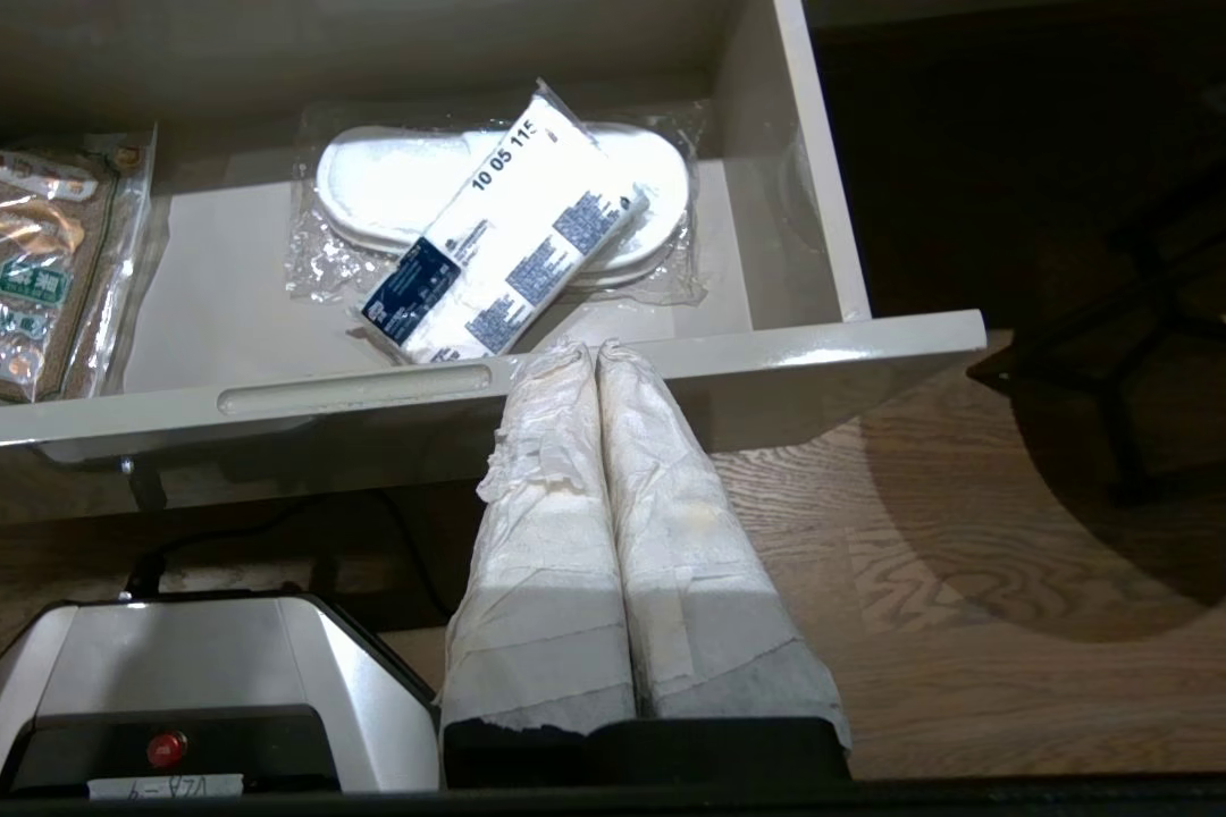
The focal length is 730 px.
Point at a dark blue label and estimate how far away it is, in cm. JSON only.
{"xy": [422, 276], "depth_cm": 47.4}
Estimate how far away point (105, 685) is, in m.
0.65
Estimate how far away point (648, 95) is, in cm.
54.3
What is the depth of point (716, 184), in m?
0.53
